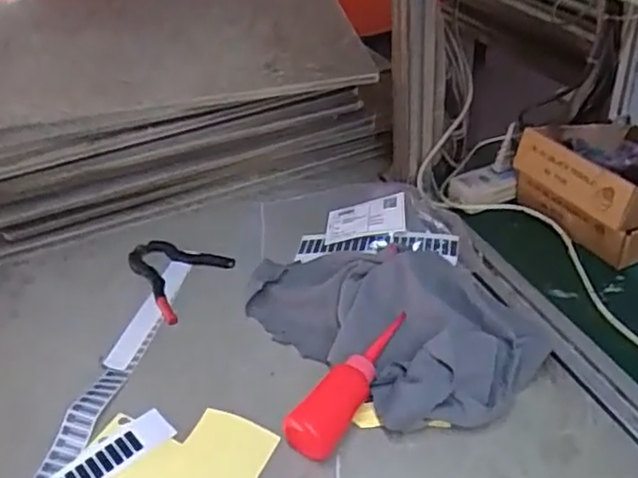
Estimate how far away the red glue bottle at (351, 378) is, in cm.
61.8
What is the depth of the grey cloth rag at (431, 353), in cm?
69.0
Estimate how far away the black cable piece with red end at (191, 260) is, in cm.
80.6
